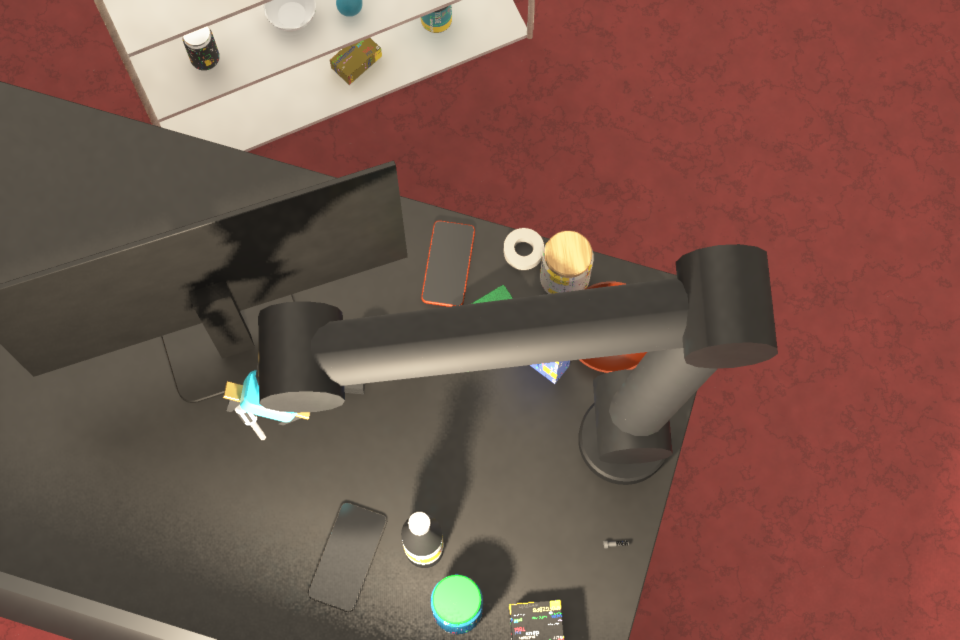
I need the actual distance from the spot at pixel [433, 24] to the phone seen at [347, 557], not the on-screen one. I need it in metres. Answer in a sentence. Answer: The phone seen at [347, 557] lies at a distance from the spot at pixel [433, 24] of about 1.63 metres.
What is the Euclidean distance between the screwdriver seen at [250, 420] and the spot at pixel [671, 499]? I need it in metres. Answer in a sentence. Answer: The segment joining the screwdriver seen at [250, 420] and the spot at pixel [671, 499] has a length of 1.42 metres.
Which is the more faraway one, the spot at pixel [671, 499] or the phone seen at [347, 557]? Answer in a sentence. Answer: Comparing the spot at pixel [671, 499] with the phone seen at [347, 557], the object at greater depth is the spot at pixel [671, 499].
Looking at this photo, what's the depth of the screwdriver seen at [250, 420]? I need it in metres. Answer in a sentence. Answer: From the viewpoint of this photo, the screwdriver seen at [250, 420] is 2.28 metres away.
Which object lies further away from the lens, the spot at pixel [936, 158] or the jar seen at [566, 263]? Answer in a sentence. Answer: Of the spot at pixel [936, 158] and the jar seen at [566, 263], the one sitting further away is the spot at pixel [936, 158].
